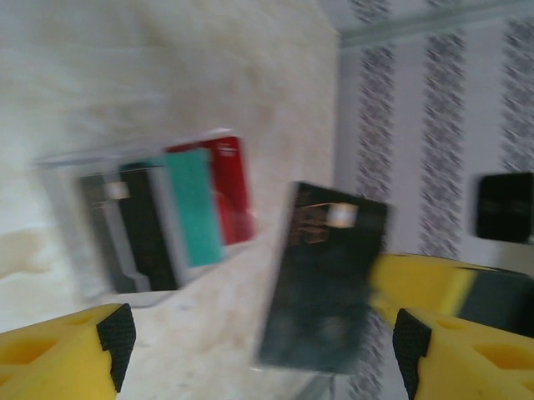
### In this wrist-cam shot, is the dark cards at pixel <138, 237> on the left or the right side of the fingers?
left

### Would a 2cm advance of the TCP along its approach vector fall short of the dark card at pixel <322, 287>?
yep

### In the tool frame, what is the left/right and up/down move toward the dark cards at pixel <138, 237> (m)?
0.081m to the left / 0.041m down

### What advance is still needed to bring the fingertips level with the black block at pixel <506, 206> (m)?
0.103m

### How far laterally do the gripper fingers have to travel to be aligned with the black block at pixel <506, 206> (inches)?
5.6in to the right

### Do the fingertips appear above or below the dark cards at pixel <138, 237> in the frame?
below

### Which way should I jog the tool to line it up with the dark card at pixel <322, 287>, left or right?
right

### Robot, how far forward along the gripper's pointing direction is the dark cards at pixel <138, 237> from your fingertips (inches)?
4.3in

